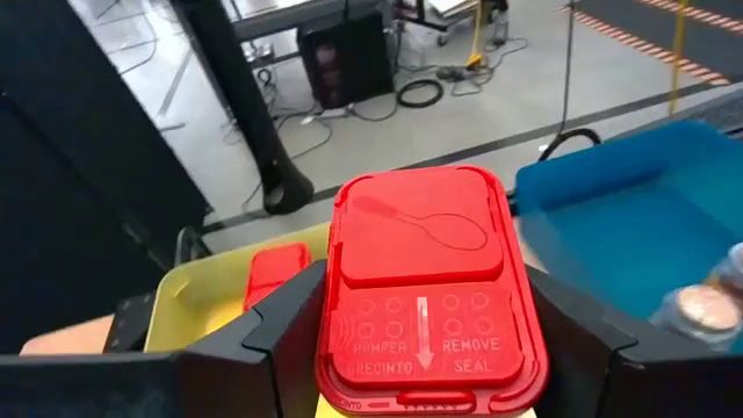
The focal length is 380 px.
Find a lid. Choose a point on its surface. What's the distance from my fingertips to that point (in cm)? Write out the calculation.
Where the fingertips would meet: pixel (409, 278), depth ≈ 11.0 cm
Lid: pixel (432, 344), depth ≈ 7.3 cm
Ahead = object depth - fingertip depth = 7.3 - 11.0 = -3.7 cm
Right of the fingertips ≈ 0.1 cm
Down from the fingertips ≈ 0.7 cm
Distance = sqrt(ahead^2 + right^2 + down^2) = sqrt((-3.7)^2 + 0.1^2 + 0.7^2) = 3.8 cm
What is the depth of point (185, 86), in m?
2.898
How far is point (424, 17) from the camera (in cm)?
264.8
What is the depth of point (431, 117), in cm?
212.1
